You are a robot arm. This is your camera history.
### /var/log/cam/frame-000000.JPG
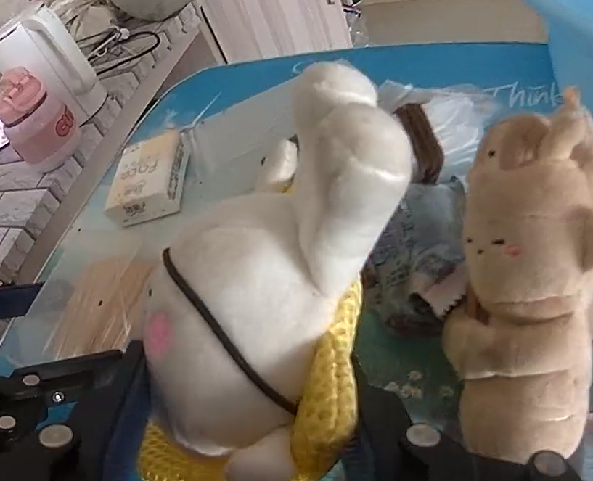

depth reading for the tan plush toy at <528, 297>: 4.1 inches.
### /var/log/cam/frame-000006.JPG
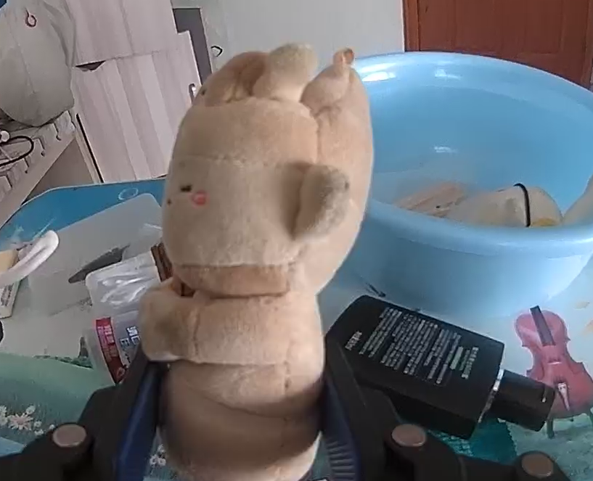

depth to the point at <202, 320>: 3.5 inches.
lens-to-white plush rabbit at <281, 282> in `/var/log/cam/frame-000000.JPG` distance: 3.7 inches.
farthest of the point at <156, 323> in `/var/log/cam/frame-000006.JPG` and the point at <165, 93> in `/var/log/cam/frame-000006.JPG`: The point at <165, 93> in `/var/log/cam/frame-000006.JPG`.
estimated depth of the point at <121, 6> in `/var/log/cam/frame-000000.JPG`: 32.3 inches.
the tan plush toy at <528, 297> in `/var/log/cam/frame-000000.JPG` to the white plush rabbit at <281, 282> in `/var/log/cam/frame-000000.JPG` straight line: 2.5 inches.
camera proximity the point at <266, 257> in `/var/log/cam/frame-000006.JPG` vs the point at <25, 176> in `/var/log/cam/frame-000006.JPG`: The point at <266, 257> in `/var/log/cam/frame-000006.JPG`.
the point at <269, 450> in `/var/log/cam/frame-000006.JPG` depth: 3.7 inches.
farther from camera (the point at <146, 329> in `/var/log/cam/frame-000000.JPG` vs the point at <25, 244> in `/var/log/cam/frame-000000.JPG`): The point at <25, 244> in `/var/log/cam/frame-000000.JPG`.
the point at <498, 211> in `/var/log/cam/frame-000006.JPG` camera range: 8.2 inches.
